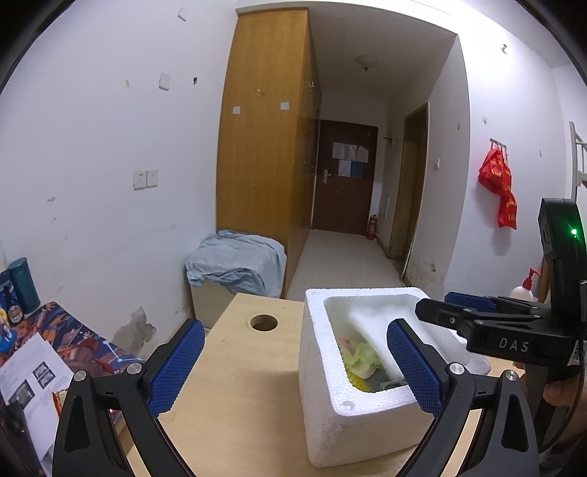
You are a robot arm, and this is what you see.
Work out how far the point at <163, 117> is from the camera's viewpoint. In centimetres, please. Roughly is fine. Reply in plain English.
From the viewpoint of this photo, the point at <163, 117> is 84 centimetres away.

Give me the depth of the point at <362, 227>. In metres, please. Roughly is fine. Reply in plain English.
Measured from the camera, the point at <362, 227> is 4.02 metres away.

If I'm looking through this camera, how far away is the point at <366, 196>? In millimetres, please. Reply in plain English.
The point at <366, 196> sits 3824 millimetres from the camera.

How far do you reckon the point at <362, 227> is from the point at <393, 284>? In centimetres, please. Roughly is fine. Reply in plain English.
Between the point at <362, 227> and the point at <393, 284>, the distance is 193 centimetres.

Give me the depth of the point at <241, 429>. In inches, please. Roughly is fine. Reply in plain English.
The point at <241, 429> appears at a camera distance of 9 inches.

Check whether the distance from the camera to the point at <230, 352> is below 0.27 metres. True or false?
false

